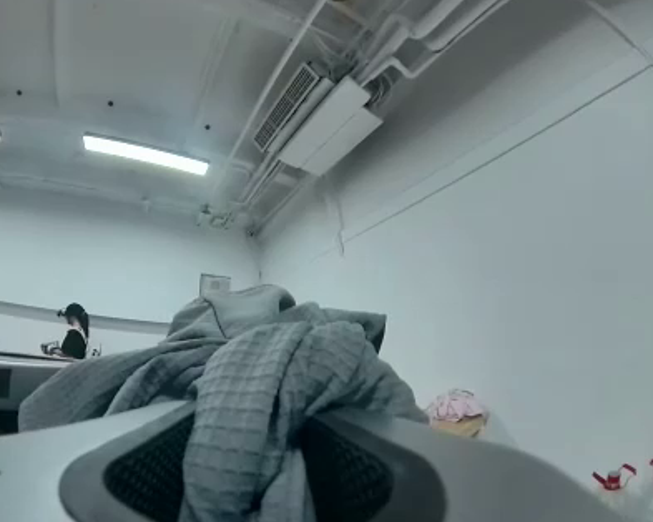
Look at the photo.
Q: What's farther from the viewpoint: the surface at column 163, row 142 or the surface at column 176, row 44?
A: That would be the surface at column 163, row 142.
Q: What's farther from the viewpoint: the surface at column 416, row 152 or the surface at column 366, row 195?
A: That would be the surface at column 366, row 195.
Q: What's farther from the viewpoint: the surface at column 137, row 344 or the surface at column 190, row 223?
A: That would be the surface at column 190, row 223.
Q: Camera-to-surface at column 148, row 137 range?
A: The camera is 226 cm from the surface at column 148, row 137.
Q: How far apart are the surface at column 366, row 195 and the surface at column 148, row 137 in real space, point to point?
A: Just about 251 cm.
